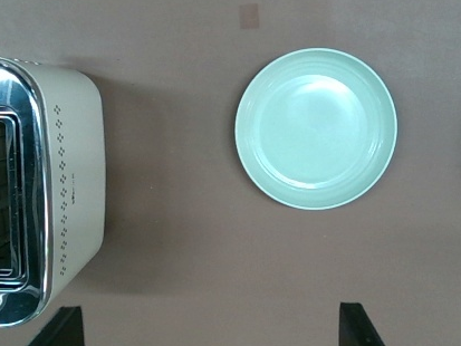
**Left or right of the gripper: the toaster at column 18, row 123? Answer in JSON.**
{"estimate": "left"}

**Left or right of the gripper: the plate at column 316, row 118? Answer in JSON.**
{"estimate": "right"}

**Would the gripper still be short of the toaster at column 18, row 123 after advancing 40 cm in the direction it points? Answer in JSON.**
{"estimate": false}

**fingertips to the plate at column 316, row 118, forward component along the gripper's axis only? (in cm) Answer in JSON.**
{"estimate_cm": 39.0}

